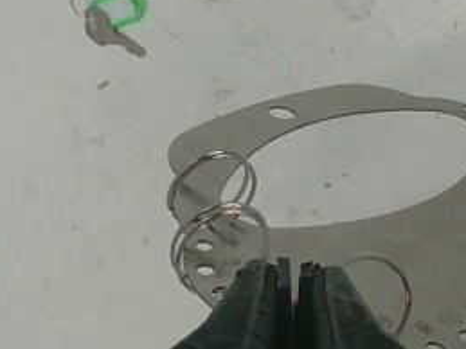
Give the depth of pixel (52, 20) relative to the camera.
Looks like 0.559 m.
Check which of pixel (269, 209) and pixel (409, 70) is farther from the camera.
It's pixel (269, 209).
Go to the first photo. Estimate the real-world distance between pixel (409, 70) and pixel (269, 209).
Estimated: 0.132 m.
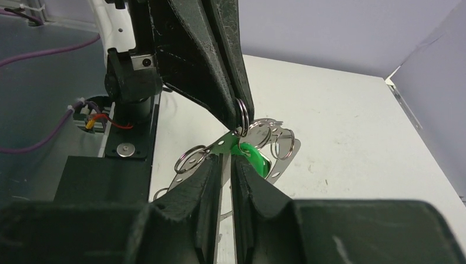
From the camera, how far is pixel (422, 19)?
Estimated at 0.701 m.
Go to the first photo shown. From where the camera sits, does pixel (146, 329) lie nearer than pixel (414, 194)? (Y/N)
N
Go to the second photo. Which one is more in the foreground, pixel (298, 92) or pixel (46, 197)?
Pixel (46, 197) is closer to the camera.
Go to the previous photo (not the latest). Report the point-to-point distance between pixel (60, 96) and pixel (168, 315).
0.176 m
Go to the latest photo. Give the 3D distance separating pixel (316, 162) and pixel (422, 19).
Approximately 0.533 m.
